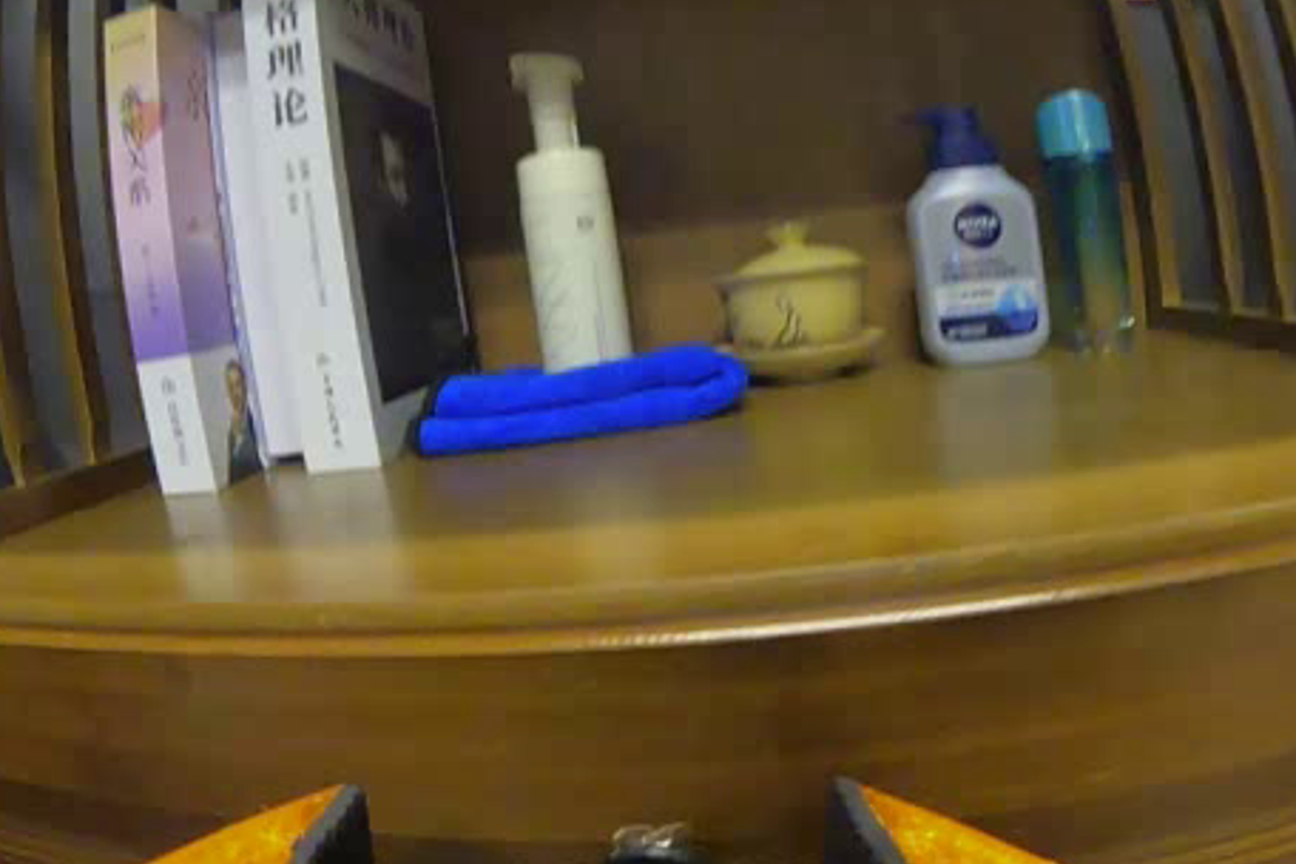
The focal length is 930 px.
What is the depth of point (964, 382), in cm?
38.6
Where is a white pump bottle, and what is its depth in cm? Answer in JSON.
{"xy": [569, 228], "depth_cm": 43.0}
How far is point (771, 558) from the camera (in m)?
0.19
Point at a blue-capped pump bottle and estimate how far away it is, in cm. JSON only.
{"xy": [976, 243], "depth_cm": 41.2}
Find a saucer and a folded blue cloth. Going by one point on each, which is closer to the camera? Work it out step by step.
Saucer: pixel (808, 368), depth ~ 43.7 cm
Folded blue cloth: pixel (584, 399), depth ~ 38.5 cm
Compare the depths: 38.5 < 43.7
Answer: folded blue cloth
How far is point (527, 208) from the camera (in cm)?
43.8
